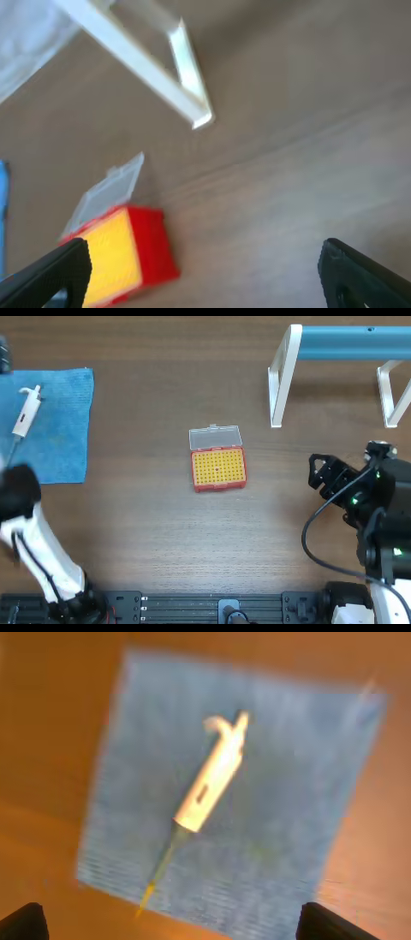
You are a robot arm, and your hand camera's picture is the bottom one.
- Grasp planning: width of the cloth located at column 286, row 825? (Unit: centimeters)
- 24.6 cm.
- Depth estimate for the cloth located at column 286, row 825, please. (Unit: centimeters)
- 30.4 cm.
